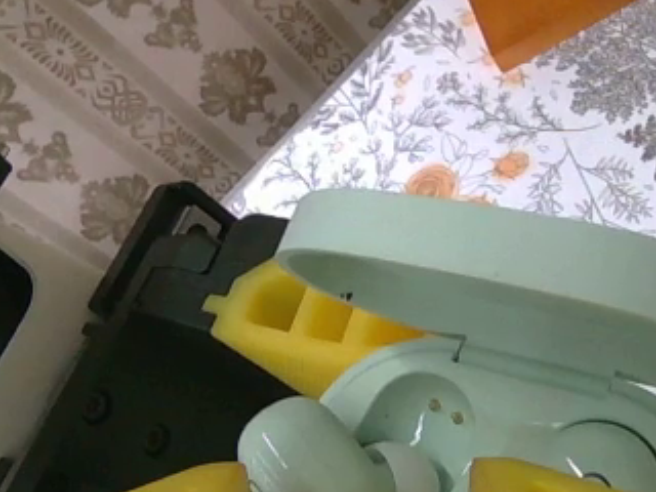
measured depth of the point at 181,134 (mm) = 657
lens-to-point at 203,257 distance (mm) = 156
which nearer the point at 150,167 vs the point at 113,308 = point at 113,308
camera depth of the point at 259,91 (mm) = 669
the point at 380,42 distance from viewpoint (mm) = 606
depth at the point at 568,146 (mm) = 454
